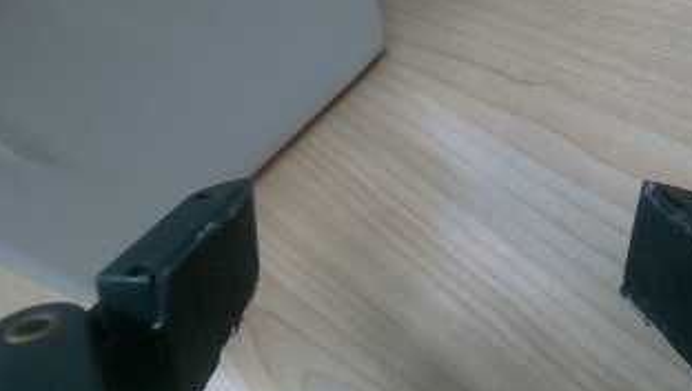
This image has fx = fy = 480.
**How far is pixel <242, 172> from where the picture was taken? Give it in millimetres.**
about 182 millimetres

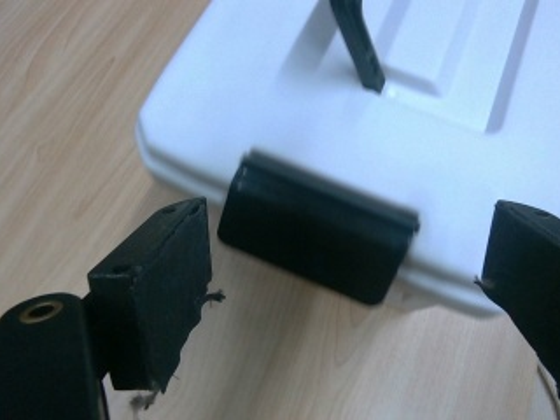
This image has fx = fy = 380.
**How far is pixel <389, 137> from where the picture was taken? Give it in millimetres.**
about 153 millimetres

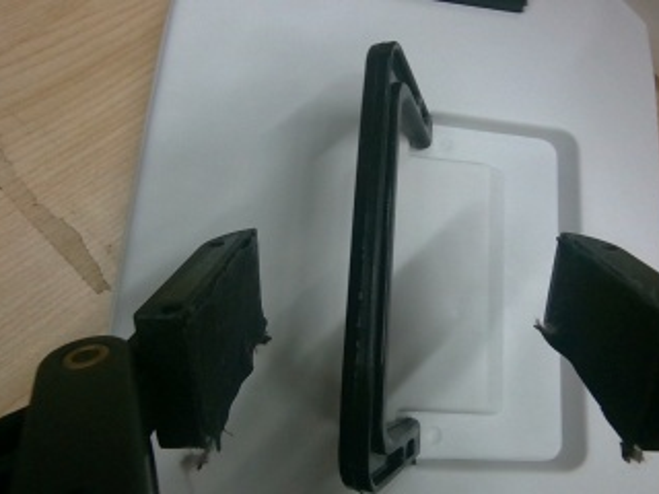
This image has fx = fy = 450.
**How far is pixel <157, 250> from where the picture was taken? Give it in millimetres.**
about 137 millimetres

